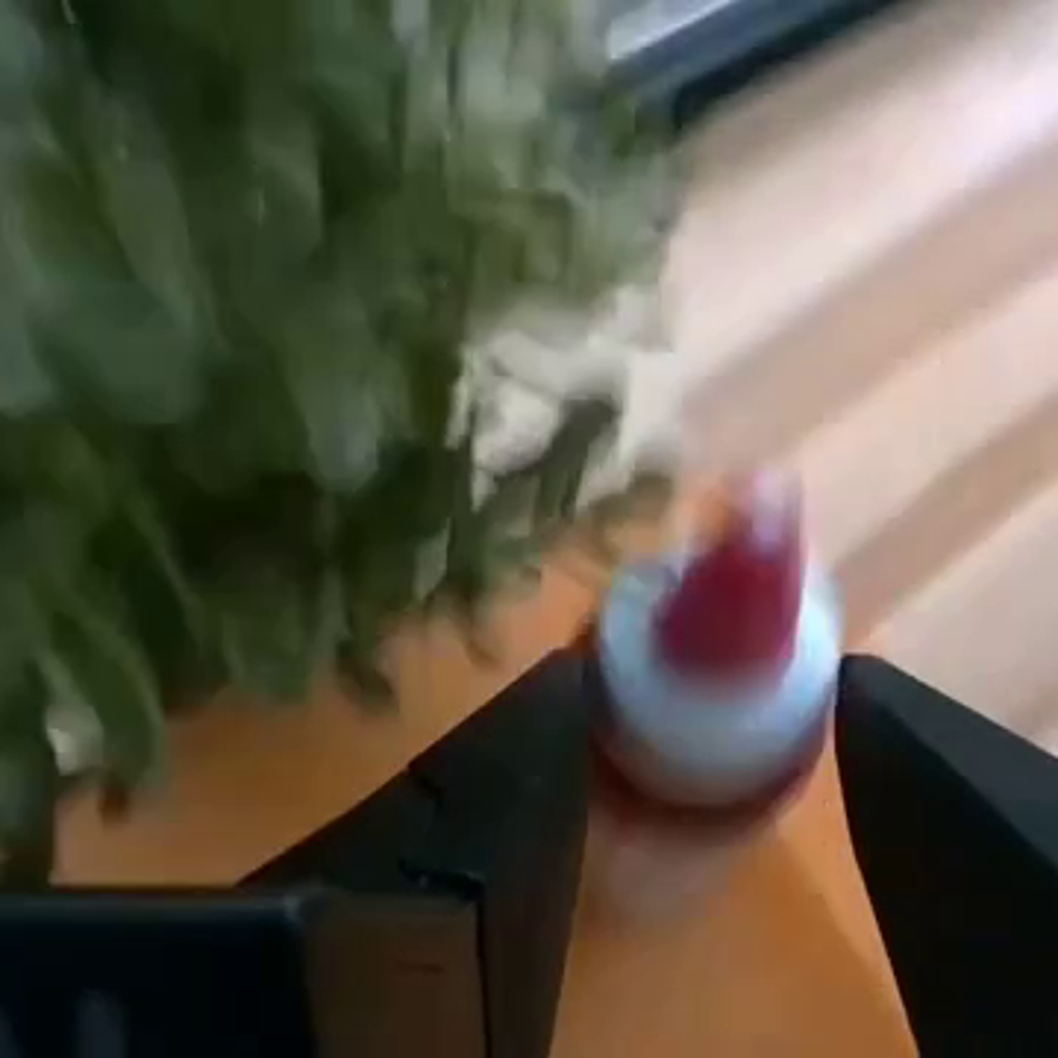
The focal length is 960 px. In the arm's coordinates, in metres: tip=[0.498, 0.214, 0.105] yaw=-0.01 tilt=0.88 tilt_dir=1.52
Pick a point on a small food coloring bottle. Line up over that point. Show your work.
Small food coloring bottle: pixel (706, 662)
Spot straight below the gripper: (730, 703)
Offset right in the image ≈ -0.005 m
Offset up in the image ≈ -0.001 m
Image right, in the arm's axes = (cos(yaw), sin(yaw)) = (cos(-0.01), sin(-0.01)) = (1.000, -0.010)
Image up, in the arm's axes = (-sin(yaw), cos(yaw)) = (0.010, 1.000)
Move = offset right * image right + offset up * image up = -0.005 * (1.000, -0.010) + (-0.001) * (0.010, 1.000) = (-0.005, -0.001) m
Target = tip + move = (0.498, 0.214) + (-0.005, -0.001) = (0.493, 0.213) m
Distance to move = sqrt((-0.005)^2 + (-0.001)^2) = 0.005 m
Lined up to begin with (within 0.02 m)? 0.005 < 0.02, so yes
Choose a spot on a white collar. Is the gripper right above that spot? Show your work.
White collar: pixel (706, 733)
Spot straight below the gripper: (730, 703)
Offset right in the image ≈ -0.004 m
Offset up in the image ≈ -0.006 m
Image right, in the arm's axes = (cos(yaw), sin(yaw)) = (cos(-0.01), sin(-0.01)) = (1.000, -0.010)
Image up, in the arm's axes = (-sin(yaw), cos(yaw)) = (0.010, 1.000)
Move = offset right * image right + offset up * image up = -0.004 * (1.000, -0.010) + (-0.006) * (0.010, 1.000) = (-0.004, -0.006) m
Target = tip + move = (0.498, 0.214) + (-0.004, -0.006) = (0.494, 0.208) m
Distance to move = sqrt((-0.004)^2 + (-0.006)^2) = 0.007 m
Lined up (within 0.02 m)? 0.007 < 0.02, so yes
